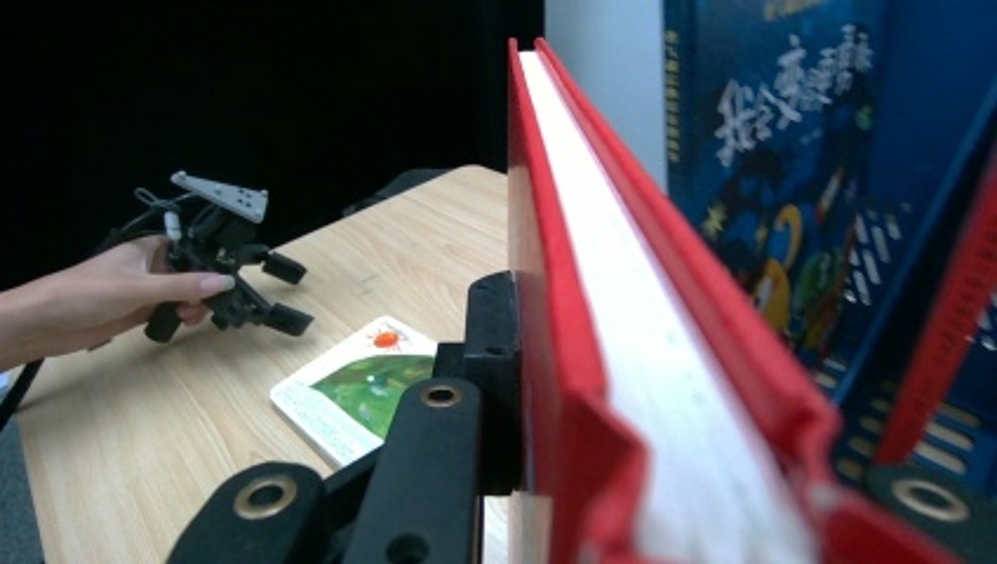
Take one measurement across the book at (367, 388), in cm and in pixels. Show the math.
True size ≈ 13.0 cm
Opposite edges: (299, 434), (435, 343)
Apparent size = √((435 - 299)² + (434 - 343)²) = 164 px
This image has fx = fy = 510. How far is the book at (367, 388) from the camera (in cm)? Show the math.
Depth = focal length × true size / apparent size = 510 × 13.0 / 164 = 40.4 cm
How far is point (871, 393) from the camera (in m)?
0.38
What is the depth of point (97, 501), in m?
0.36
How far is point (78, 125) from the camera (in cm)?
111.8
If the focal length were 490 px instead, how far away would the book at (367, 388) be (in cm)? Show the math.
Depth = focal length × true size / apparent size = 490 × 13.0 / 164 = 38.8 cm
